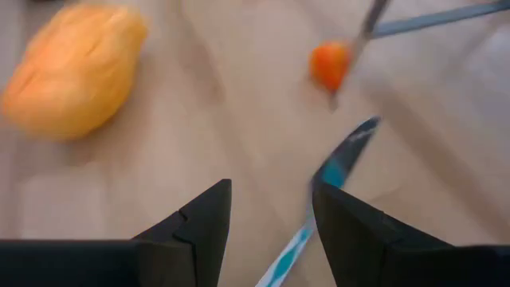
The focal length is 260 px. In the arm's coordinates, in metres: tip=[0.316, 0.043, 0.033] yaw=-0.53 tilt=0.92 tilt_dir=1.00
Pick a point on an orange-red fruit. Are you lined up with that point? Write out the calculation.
Orange-red fruit: pixel (330, 59)
Spot straight below the gripper: (266, 222)
Offset right in the image ≈ 0.049 m
Offset up in the image ≈ 0.114 m
Image right, in the arm's axes = (cos(yaw), sin(yaw)) = (cos(-0.53), sin(-0.53)) = (0.863, -0.506)
Image up, in the arm's axes = (-sin(yaw), cos(yaw)) = (0.506, 0.863)
Move = offset right · image right + offset up · image up = 0.049 · (0.863, -0.506) + 0.114 · (0.506, 0.863) = (0.100, 0.074) m
Target = tip + move = (0.316, 0.043) + (0.100, 0.074) = (0.416, 0.117) m
Distance to move = √(0.100² + 0.074²) = 0.124 m
Lined up (within 0.02 m)? 0.124 ≥ 0.02, so no
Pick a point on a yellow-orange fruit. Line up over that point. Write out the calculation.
Yellow-orange fruit: pixel (69, 84)
Spot straight below the gripper: (266, 222)
Offset right in the image ≈ -0.106 m
Offset up in the image ≈ 0.055 m
Image right, in the arm's axes = (cos(yaw), sin(yaw)) = (cos(-0.53), sin(-0.53)) = (0.863, -0.506)
Image up, in the arm's axes = (-sin(yaw), cos(yaw)) = (0.506, 0.863)
Move = offset right · image right + offset up · image up = -0.106 · (0.863, -0.506) + 0.055 · (0.506, 0.863) = (-0.064, 0.101) m
Target = tip + move = (0.316, 0.043) + (-0.064, 0.101) = (0.252, 0.144) m
Distance to move = √((-0.064)² + 0.101²) = 0.120 m
Lined up before moving (within 0.02 m)? 0.120 ≥ 0.02, so no
